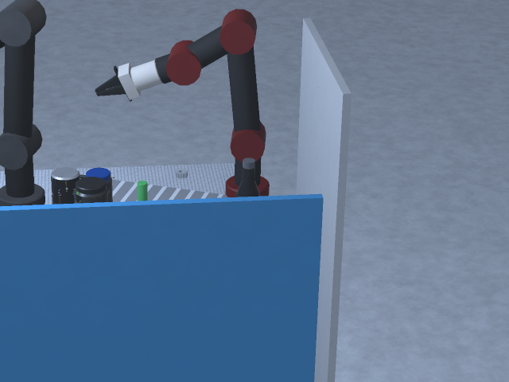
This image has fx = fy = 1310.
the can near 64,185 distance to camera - 3.3m
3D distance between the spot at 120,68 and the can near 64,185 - 0.3m
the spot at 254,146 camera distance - 3.4m
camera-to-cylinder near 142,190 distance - 3.5m
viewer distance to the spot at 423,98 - 6.2m
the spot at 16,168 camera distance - 3.3m
